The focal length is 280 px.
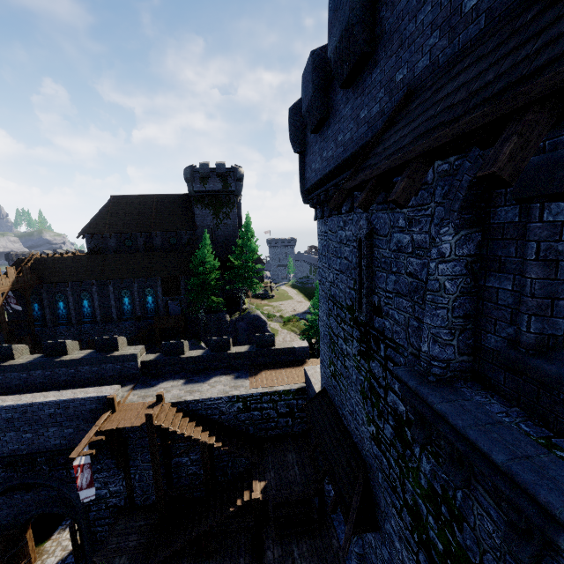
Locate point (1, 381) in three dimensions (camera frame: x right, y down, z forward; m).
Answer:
(-16.64, 5.88, 16.72)

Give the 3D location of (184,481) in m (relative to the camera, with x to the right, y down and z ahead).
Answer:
(-5.47, 11.21, 15.84)

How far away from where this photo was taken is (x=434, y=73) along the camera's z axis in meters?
3.92

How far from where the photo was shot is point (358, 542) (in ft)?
29.5

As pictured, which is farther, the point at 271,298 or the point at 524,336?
the point at 271,298

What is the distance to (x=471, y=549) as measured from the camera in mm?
4293

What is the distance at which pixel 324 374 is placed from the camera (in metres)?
12.3

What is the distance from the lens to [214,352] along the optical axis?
61.4ft

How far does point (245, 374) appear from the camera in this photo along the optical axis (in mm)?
17828

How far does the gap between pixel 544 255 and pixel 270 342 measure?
55.5 ft

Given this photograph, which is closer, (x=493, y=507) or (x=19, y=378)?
(x=493, y=507)

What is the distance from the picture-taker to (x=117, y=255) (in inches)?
1497

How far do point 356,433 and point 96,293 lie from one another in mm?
38503

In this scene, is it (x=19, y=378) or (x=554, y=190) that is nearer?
(x=554, y=190)

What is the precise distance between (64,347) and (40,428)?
5065 millimetres

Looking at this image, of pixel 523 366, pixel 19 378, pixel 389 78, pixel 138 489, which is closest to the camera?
pixel 523 366

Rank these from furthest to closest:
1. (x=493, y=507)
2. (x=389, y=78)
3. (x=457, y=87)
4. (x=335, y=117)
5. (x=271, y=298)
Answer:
(x=271, y=298), (x=335, y=117), (x=389, y=78), (x=493, y=507), (x=457, y=87)

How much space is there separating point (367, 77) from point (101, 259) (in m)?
40.8

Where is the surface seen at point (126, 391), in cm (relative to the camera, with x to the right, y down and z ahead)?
(-900, 635, 1631)

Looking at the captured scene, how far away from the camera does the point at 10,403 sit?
44.9ft

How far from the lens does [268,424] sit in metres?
16.0

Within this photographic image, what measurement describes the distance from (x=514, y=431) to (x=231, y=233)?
4012cm

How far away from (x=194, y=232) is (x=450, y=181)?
39.0 metres
